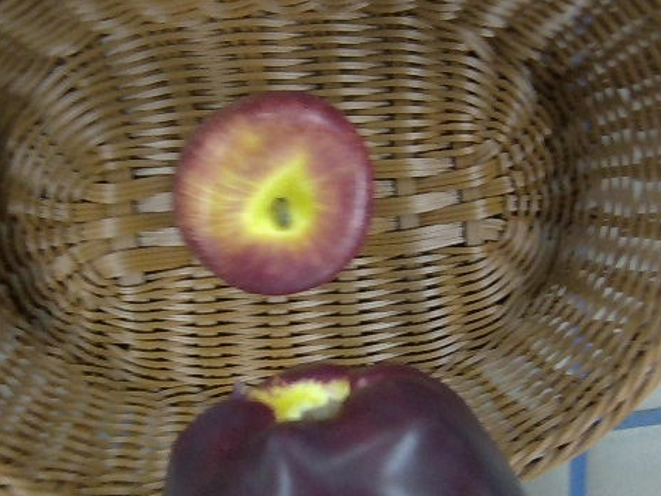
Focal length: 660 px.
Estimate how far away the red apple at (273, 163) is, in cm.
23.2
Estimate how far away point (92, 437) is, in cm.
27.9
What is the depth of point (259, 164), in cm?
22.6
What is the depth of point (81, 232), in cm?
29.1
